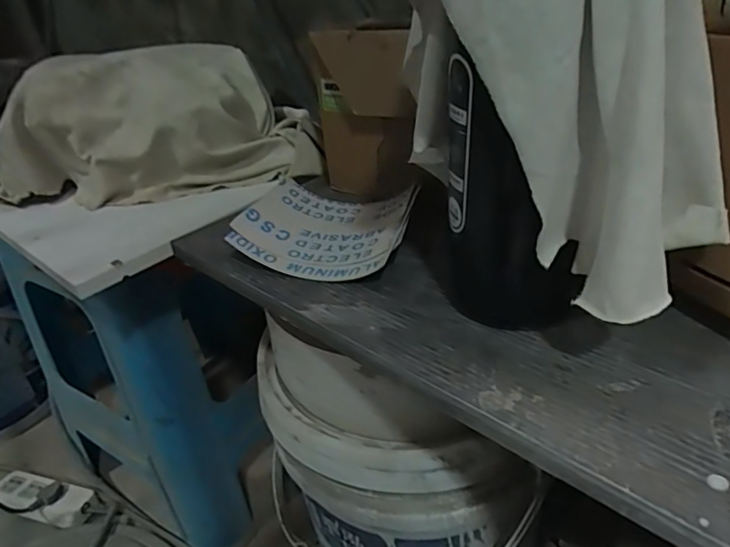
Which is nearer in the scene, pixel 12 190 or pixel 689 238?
pixel 689 238

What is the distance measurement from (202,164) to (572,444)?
48.3cm

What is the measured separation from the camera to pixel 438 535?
1.489 feet

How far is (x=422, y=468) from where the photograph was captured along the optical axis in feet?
1.282

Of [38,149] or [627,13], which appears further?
[38,149]

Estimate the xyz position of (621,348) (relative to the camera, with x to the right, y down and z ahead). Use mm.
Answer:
(143, 42, 291)

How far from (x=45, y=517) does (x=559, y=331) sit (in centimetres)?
87.7

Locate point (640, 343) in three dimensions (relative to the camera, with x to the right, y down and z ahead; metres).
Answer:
(0.154, 0.039, 0.292)

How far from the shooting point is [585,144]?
0.251 m

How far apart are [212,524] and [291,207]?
1.777 feet

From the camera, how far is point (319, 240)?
0.427 m

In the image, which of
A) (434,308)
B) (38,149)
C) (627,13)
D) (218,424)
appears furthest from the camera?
(218,424)

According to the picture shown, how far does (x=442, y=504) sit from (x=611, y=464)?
22.5 centimetres

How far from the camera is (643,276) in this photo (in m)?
0.230

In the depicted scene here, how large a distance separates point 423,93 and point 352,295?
0.140 meters

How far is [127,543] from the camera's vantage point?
2.454 feet

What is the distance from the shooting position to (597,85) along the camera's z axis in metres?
0.226

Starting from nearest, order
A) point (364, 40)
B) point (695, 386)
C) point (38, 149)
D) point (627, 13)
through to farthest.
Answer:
point (627, 13) < point (695, 386) < point (364, 40) < point (38, 149)

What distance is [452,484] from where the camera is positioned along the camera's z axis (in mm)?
400

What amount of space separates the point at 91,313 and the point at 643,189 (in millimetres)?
552

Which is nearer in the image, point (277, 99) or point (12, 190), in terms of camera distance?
point (12, 190)

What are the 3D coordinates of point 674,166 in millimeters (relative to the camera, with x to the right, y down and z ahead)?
(154, -53, 260)

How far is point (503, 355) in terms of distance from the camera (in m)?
0.294
